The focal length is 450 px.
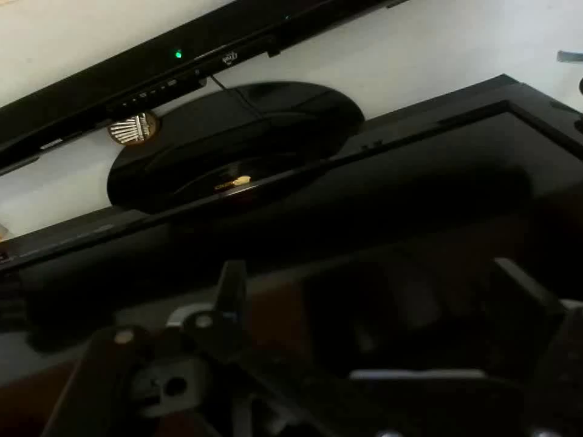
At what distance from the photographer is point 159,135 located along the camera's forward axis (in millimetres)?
644

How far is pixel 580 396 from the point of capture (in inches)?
3.23

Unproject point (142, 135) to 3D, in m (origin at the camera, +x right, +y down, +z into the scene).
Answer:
(-0.208, -0.117, 0.619)

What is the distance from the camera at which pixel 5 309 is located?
20.00 inches

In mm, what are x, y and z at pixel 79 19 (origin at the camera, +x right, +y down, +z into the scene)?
(-268, -252, 561)

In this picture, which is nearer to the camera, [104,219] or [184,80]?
[184,80]

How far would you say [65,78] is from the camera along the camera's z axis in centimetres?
59.8

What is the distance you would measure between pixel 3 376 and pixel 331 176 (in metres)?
0.395

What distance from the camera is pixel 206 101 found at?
2.057 ft

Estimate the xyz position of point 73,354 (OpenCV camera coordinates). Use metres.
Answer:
(-0.198, 0.124, 0.400)

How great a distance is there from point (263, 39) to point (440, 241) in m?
0.306

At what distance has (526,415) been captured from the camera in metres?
0.076

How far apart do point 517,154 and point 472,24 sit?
250 mm

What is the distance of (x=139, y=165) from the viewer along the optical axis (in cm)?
66.5

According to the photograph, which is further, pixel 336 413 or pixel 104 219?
pixel 104 219

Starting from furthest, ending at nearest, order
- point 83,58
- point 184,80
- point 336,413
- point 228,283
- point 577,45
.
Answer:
point 577,45
point 83,58
point 184,80
point 228,283
point 336,413

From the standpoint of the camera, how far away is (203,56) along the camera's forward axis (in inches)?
20.48

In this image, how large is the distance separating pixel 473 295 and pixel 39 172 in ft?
2.067

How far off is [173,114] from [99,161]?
0.141 meters

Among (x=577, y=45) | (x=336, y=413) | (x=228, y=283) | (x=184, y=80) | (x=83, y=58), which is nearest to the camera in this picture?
(x=336, y=413)

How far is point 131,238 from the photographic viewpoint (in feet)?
1.833

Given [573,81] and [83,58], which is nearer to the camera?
[83,58]

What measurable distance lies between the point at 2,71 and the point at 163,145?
224 mm
